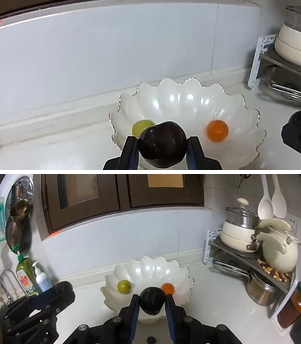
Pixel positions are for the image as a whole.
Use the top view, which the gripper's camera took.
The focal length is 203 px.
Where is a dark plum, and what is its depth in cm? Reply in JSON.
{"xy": [162, 144], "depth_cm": 11.1}
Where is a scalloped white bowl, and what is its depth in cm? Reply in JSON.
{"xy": [243, 110], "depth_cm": 40.1}
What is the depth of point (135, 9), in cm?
37.7
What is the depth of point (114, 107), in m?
0.45
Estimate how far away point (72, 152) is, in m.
0.36
